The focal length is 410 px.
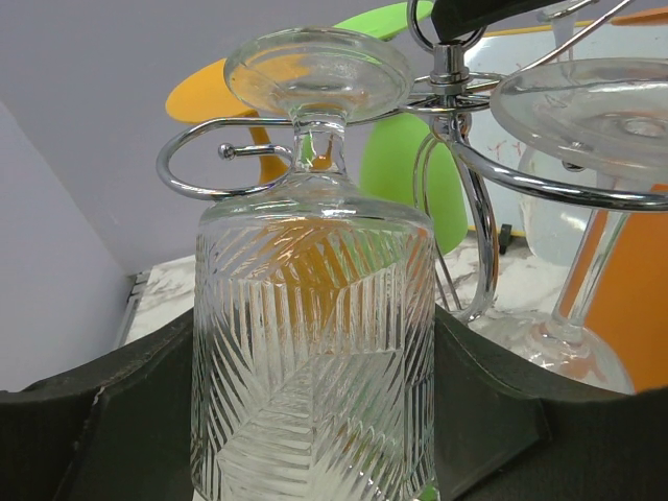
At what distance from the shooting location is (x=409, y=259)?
102 mm

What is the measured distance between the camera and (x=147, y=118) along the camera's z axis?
0.608 metres

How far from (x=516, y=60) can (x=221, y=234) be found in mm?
594

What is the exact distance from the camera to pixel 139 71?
1.871 feet

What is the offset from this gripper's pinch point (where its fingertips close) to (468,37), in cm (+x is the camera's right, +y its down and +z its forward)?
(6.1, -11.0, 2.0)

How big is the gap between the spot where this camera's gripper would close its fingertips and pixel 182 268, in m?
0.624

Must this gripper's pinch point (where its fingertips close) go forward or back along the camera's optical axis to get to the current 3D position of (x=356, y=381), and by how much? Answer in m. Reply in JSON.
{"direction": "back", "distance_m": 0.055}

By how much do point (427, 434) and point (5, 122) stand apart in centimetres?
70.2

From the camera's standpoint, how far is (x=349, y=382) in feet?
0.306

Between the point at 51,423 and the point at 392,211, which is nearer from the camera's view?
the point at 51,423

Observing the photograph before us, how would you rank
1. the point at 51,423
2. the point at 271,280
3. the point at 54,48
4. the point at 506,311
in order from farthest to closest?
1. the point at 54,48
2. the point at 506,311
3. the point at 271,280
4. the point at 51,423

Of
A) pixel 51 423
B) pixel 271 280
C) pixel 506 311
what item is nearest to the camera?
pixel 51 423

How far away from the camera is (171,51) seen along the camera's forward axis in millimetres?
562

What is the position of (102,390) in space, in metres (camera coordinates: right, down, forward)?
(-0.042, 0.024, 0.072)

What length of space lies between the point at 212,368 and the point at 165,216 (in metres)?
0.671

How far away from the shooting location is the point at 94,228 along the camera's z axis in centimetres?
69.6

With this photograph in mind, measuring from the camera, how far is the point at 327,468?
0.092 m

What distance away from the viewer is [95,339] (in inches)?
24.21

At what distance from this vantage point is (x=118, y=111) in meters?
0.596

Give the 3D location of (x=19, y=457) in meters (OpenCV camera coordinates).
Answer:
(-0.044, 0.028, 0.055)

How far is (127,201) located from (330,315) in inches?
27.20

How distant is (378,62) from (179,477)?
11.9 centimetres

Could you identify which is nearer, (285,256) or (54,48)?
(285,256)

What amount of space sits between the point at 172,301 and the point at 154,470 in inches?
23.40

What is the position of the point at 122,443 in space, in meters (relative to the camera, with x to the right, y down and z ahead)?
(-0.042, 0.037, 0.079)

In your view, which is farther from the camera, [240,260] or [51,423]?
[240,260]

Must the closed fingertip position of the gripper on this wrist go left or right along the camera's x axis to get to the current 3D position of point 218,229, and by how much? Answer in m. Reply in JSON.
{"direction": "left", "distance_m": 0.022}
